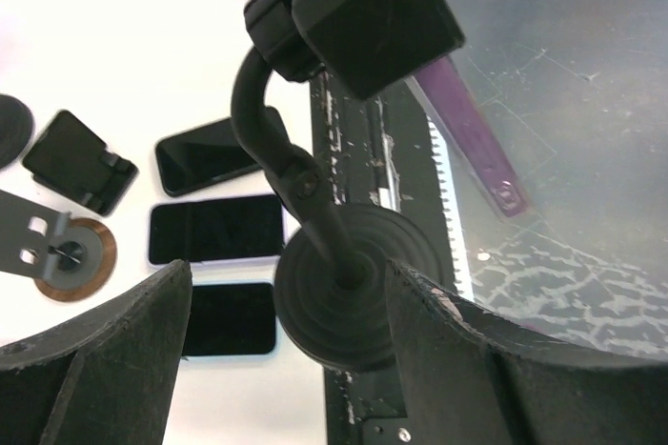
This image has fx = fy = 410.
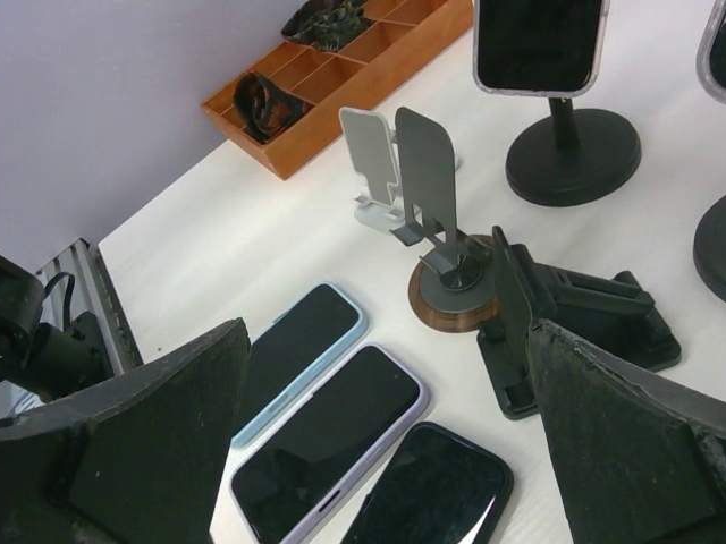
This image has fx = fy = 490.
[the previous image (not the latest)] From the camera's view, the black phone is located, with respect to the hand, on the left.
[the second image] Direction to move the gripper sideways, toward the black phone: right.
